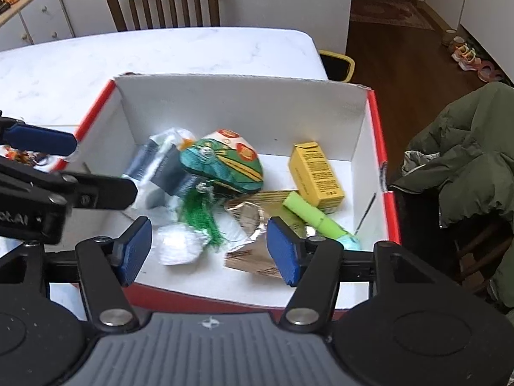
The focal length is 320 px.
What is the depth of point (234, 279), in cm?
28.1
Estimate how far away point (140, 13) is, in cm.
122.9
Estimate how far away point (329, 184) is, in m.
0.300
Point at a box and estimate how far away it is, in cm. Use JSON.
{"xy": [315, 179], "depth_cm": 30.2}
